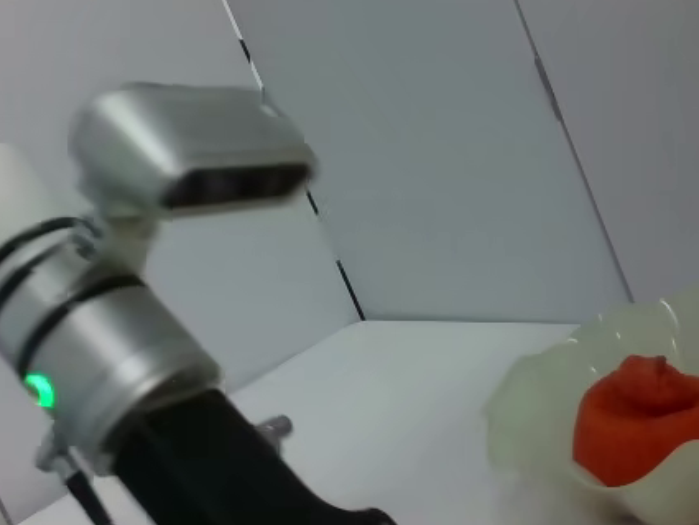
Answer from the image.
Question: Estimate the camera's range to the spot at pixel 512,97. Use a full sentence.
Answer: Seen from the camera, the spot at pixel 512,97 lies at a depth of 72.4 centimeters.

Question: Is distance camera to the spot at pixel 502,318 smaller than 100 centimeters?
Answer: Yes.

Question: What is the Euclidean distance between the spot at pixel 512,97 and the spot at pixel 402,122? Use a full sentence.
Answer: A string stretched from the spot at pixel 512,97 to the spot at pixel 402,122 would measure 14.5 centimeters.

